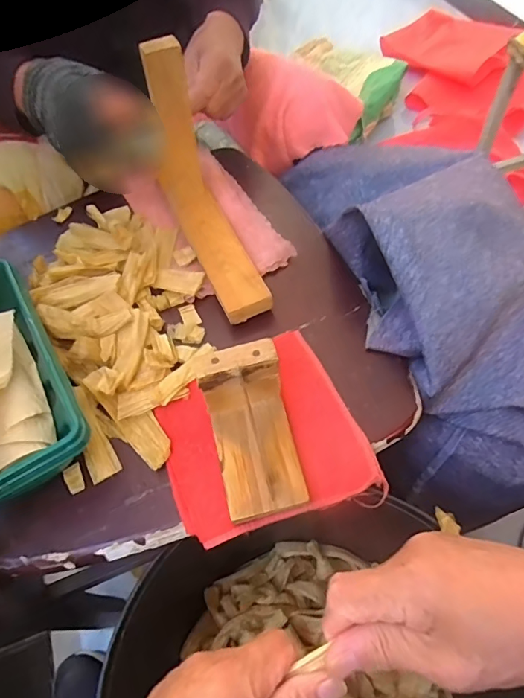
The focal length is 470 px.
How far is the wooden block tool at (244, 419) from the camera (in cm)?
34.7
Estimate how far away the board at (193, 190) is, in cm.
42.8
